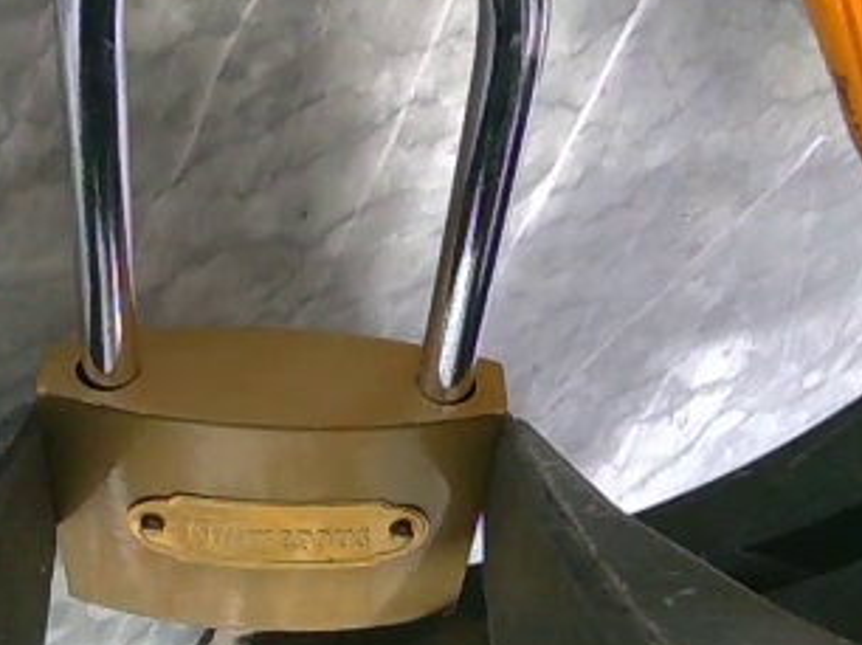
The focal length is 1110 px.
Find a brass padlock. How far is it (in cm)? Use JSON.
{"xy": [252, 477], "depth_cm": 13.4}
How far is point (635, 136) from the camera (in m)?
0.207
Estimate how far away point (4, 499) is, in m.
0.113
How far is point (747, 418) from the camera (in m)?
0.289
